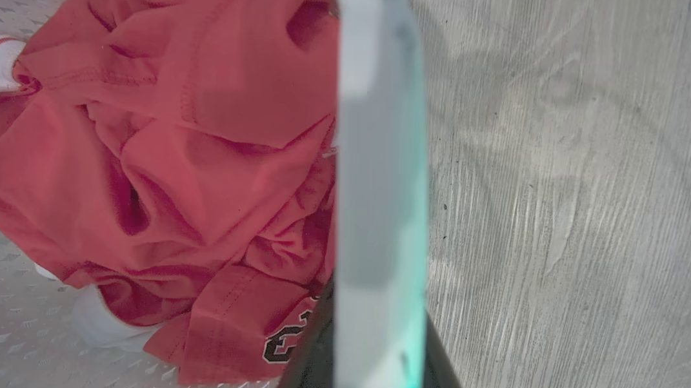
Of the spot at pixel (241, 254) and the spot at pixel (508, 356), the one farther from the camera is the spot at pixel (508, 356).
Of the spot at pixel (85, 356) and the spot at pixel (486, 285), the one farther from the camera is the spot at pixel (486, 285).
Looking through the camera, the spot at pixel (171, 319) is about 212 mm away.
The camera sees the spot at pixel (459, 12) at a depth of 231 mm.
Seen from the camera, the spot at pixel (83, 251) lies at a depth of 202 mm.
